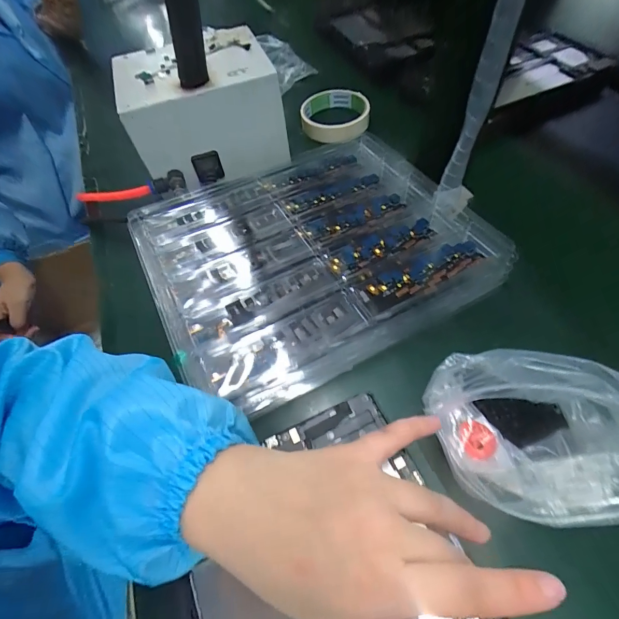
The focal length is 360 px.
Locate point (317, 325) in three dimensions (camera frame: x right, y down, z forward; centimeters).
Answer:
(0.6, 1.2, 27.6)

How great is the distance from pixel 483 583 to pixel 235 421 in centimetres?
14.2

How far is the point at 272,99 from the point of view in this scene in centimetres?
40.4

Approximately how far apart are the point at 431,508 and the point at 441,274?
7.16 inches

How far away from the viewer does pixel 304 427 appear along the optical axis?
24.2 cm

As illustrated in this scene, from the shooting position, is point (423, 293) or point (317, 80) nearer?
point (423, 293)

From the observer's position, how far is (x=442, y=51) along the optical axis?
50.2 cm

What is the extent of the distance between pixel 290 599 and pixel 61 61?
90.9 centimetres

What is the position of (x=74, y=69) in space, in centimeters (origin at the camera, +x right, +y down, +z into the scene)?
(-44.7, -45.7, 68.0)

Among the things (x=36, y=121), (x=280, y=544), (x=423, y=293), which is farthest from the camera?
(x=36, y=121)

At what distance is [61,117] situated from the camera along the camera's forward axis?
646mm

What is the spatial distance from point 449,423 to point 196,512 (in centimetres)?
16.1

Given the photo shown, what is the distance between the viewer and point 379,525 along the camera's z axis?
0.16m

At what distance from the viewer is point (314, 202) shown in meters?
0.36

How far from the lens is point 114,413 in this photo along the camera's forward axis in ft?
0.60

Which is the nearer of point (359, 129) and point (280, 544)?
point (280, 544)

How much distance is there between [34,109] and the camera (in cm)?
62.5

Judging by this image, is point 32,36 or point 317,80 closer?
point 317,80

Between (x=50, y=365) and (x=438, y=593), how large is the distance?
0.866 feet

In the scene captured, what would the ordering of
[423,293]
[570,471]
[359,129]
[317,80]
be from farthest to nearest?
[317,80] → [359,129] → [423,293] → [570,471]

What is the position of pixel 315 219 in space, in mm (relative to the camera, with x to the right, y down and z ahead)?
(6, -85, 336)

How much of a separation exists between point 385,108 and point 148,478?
57.4 centimetres

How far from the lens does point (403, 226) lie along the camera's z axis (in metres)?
0.33
